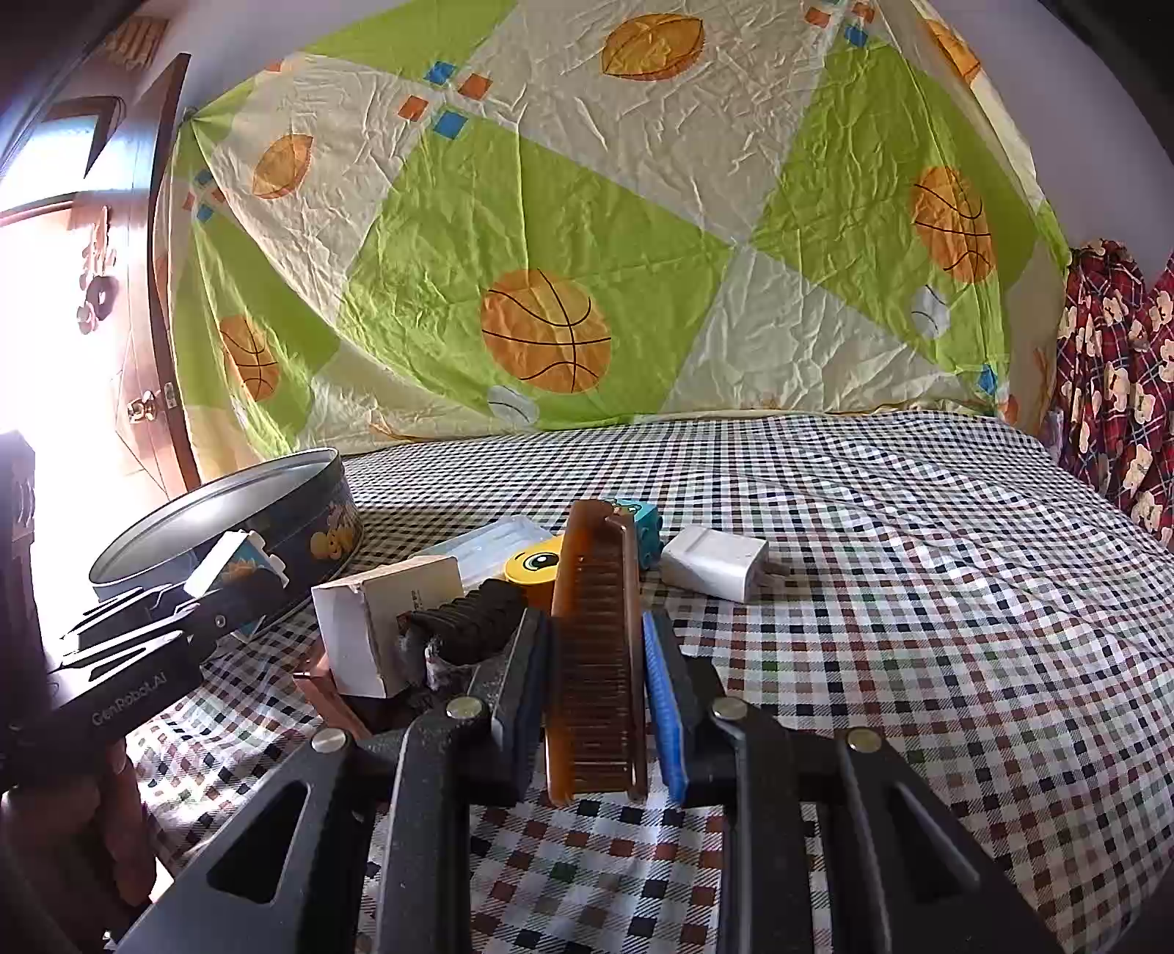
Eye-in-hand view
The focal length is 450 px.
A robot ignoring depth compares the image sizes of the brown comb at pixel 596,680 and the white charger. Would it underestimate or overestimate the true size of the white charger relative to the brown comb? underestimate
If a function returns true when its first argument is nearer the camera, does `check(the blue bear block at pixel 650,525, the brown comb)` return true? no
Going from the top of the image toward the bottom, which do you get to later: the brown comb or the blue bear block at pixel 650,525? the brown comb
